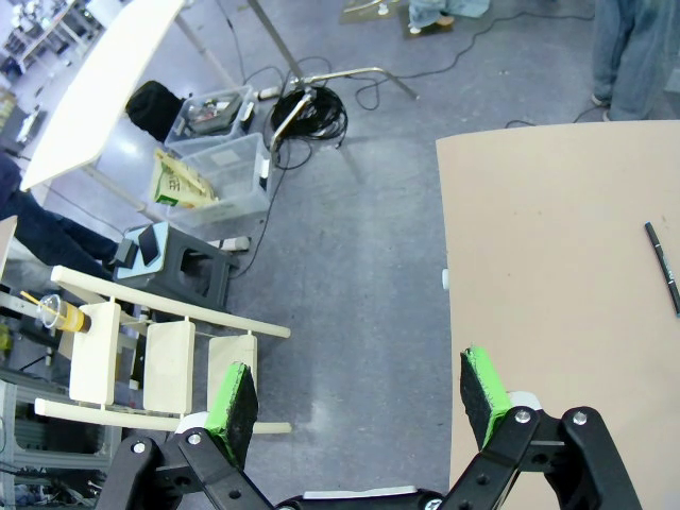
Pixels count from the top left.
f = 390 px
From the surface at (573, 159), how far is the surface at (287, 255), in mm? 1317 mm
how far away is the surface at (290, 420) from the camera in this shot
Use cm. 136.7 cm
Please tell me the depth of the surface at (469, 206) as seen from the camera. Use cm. 49.3 cm
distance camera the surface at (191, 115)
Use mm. 2096 mm
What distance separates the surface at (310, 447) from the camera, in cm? 130.2 cm
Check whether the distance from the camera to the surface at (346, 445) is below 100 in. yes
